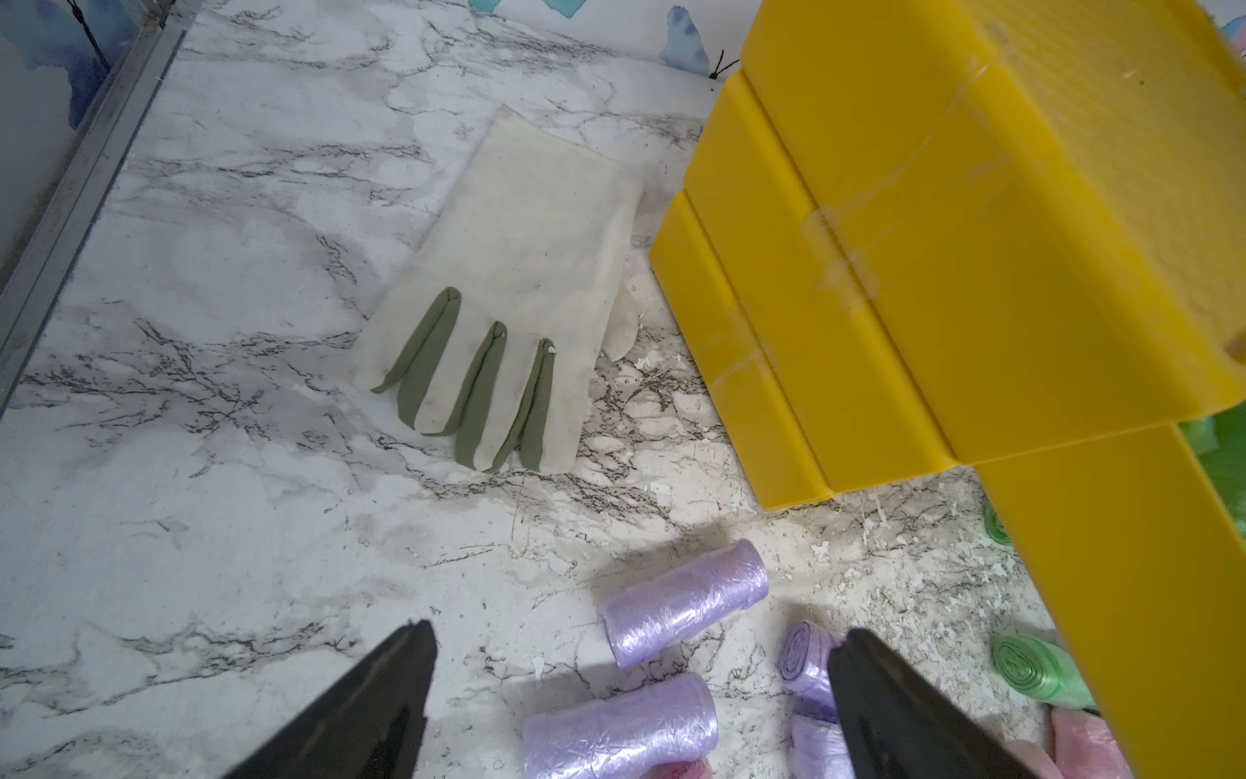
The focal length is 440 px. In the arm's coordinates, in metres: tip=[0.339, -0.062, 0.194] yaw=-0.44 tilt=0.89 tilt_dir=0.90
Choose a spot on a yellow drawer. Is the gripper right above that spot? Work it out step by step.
Yellow drawer: pixel (867, 423)
Spot straight below the gripper: (548, 608)
Error right in the image ≈ 0.128 m
Error up in the image ≈ 0.076 m
Image right, in the arm's axes = (cos(yaw), sin(yaw)) = (cos(-0.44), sin(-0.44)) = (0.905, -0.426)
Image up, in the arm's axes = (-sin(yaw), cos(yaw)) = (0.426, 0.905)
Move = error right * image right + error up * image up = 0.128 * (0.905, -0.426) + 0.076 * (0.426, 0.905) = (0.148, 0.014) m
Target = tip + move = (0.339, -0.062) + (0.148, 0.014) = (0.487, -0.048) m
Distance to move = sqrt(0.148^2 + 0.014^2) = 0.149 m
Lined up (within 0.02 m)? 0.149 >= 0.02, so no
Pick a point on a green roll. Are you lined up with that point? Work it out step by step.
Green roll: pixel (1036, 667)
Spot straight below the gripper: (548, 608)
Error right in the image ≈ 0.325 m
Error up in the image ≈ -0.038 m
Image right, in the arm's axes = (cos(yaw), sin(yaw)) = (cos(-0.44), sin(-0.44)) = (0.905, -0.426)
Image up, in the arm's axes = (-sin(yaw), cos(yaw)) = (0.426, 0.905)
Move = error right * image right + error up * image up = 0.325 * (0.905, -0.426) + (-0.038) * (0.426, 0.905) = (0.278, -0.173) m
Target = tip + move = (0.339, -0.062) + (0.278, -0.173) = (0.617, -0.235) m
Distance to move = sqrt(0.278^2 + (-0.173)^2) = 0.327 m
Lined up (within 0.02 m)? 0.327 >= 0.02, so no
